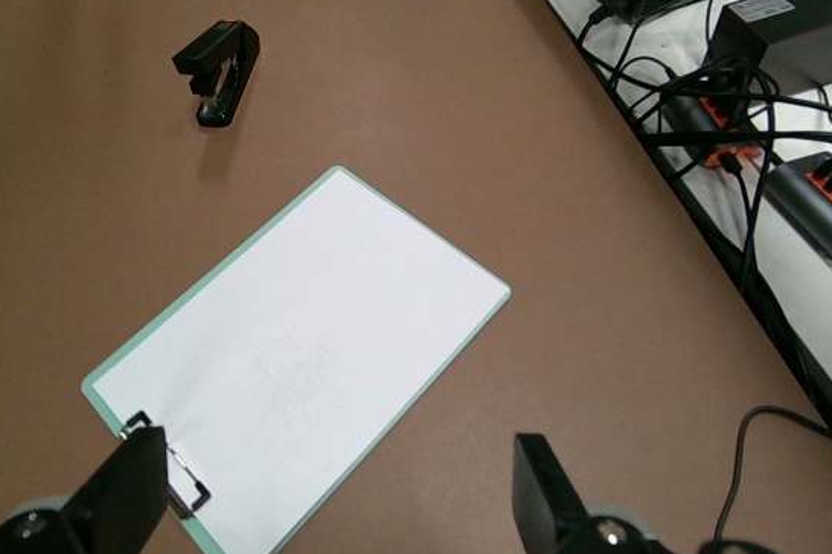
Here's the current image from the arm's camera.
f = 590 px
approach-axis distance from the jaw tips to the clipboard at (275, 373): 0.311 metres
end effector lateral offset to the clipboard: left: 0.076 metres
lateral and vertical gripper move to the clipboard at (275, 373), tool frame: left: 0.076 metres, down: 0.094 metres
